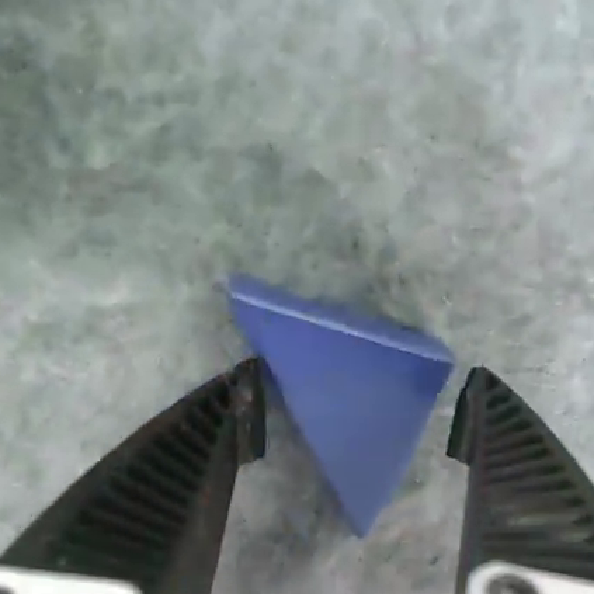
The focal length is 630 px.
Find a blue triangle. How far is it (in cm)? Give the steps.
Pixel: (344, 365)
Edge pixels: (289, 411), (424, 333)
Apparent size = √((424 - 289)² + (411 - 333)²) = 156 px
Real size ≈ 3.2 cm
Depth = focal length × real size / apparent size = 630 × 3.2 / 156 = 12.9 cm
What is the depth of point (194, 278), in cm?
11.8
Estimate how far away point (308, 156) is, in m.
0.115
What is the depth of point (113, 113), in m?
0.106
